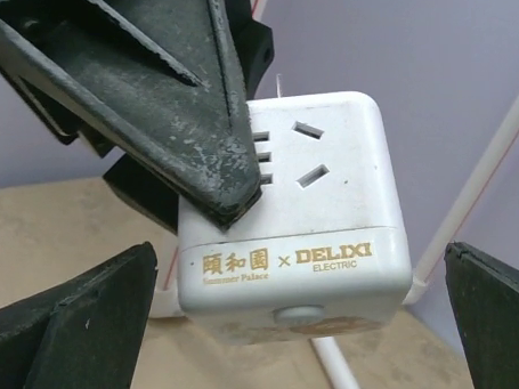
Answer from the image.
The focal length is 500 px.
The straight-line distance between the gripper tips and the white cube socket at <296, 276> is 32 millimetres.
